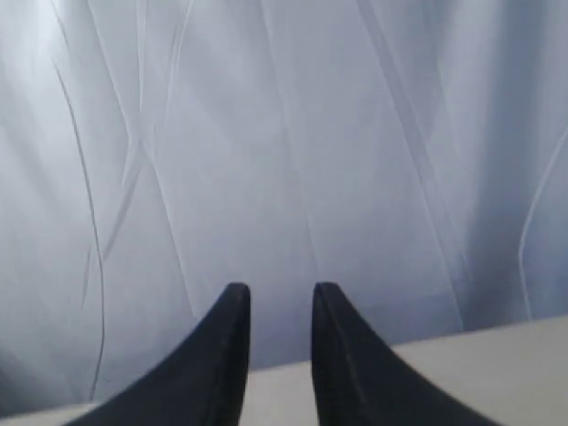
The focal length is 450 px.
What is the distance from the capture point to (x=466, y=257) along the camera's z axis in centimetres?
77.1

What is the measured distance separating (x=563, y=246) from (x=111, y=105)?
31.19 inches

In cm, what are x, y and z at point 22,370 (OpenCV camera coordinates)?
(-50.8, 30.6, 89.7)

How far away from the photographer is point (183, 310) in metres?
0.832

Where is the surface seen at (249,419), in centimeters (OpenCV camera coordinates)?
(-4.5, 26.5, 59.6)

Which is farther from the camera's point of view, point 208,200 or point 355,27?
point 208,200

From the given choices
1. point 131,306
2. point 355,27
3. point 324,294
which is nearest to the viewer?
point 324,294

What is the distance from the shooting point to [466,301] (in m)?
0.784

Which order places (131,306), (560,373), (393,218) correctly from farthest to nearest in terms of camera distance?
1. (131,306)
2. (393,218)
3. (560,373)

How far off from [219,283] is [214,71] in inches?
14.48

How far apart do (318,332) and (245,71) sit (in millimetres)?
679

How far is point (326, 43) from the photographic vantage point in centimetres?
71.2

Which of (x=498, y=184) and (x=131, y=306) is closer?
(x=498, y=184)

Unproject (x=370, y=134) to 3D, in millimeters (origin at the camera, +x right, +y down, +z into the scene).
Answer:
(143, -129, 740)

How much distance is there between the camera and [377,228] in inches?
30.32

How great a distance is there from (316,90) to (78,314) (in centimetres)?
59.9

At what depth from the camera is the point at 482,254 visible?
768 millimetres

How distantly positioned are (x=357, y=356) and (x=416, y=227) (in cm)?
71.5

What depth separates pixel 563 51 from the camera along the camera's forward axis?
0.692 meters

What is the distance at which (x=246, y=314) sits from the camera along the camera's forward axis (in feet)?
0.343

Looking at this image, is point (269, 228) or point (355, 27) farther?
point (269, 228)

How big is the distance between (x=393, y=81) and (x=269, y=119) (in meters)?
0.210

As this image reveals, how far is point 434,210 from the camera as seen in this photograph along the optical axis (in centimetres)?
75.9
